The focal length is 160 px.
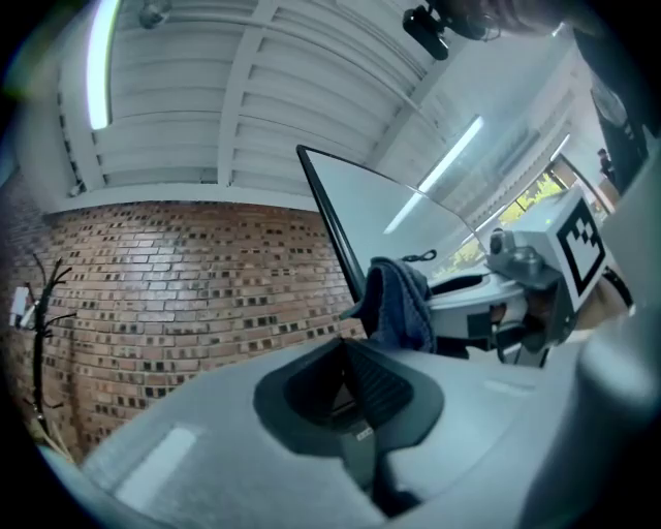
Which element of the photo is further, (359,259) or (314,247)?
(314,247)

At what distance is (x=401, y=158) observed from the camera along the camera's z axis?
1.583 meters

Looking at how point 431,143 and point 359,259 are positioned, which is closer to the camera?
point 359,259

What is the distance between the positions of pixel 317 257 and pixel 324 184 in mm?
895

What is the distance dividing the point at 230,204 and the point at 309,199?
0.753 m

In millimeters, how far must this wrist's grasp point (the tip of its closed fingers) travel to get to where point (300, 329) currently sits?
797

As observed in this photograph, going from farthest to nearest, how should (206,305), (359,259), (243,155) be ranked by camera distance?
(243,155) > (206,305) > (359,259)

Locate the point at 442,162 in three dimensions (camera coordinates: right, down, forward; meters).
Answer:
(1.124, -1.081, 1.307)

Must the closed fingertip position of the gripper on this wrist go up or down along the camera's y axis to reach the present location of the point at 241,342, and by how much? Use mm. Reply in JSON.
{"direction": "down", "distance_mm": 327}

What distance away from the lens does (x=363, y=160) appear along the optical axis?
151.3cm

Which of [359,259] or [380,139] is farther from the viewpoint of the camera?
[380,139]

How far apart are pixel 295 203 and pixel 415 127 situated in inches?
60.29

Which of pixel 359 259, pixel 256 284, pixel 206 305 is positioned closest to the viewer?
pixel 359 259

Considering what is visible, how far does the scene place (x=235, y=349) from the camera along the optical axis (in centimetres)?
60.6

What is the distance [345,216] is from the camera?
0.774 ft

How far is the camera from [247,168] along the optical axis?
1201mm

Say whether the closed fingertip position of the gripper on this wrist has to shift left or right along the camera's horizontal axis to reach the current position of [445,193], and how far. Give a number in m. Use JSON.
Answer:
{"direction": "right", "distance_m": 1.856}

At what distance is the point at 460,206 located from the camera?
9.544 feet

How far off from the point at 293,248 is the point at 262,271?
29.0 centimetres

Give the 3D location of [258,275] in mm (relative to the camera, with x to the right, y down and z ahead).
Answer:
(-465, 69, 864)

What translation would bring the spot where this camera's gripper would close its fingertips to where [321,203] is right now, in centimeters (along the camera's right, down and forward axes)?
(-3.2, -14.9, 12.5)

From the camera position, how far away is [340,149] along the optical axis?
4.403 feet

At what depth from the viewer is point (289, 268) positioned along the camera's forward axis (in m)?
0.994

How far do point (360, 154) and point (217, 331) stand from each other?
189.0cm

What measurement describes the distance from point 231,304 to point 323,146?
4.917ft

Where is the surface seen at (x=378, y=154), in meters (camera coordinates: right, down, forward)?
(0.419, -1.114, 1.371)

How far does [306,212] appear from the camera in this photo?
54.35 inches
